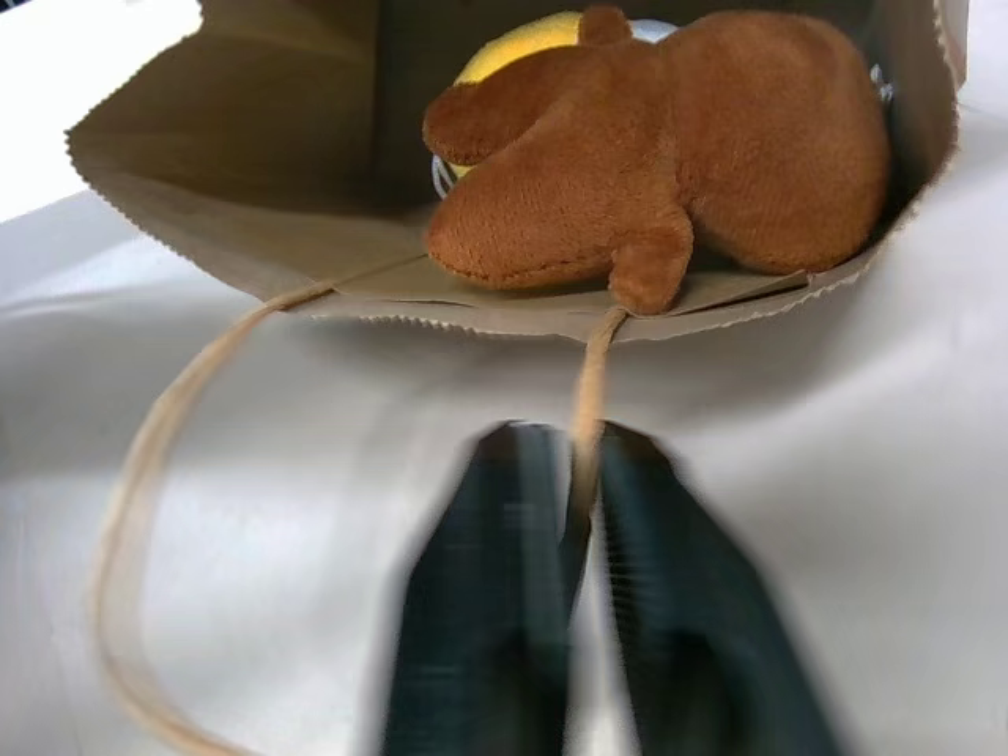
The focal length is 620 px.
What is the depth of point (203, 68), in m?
0.176
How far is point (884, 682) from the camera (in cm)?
12.7
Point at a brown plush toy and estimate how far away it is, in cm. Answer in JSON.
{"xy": [733, 134], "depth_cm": 14.0}
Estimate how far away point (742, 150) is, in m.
0.140
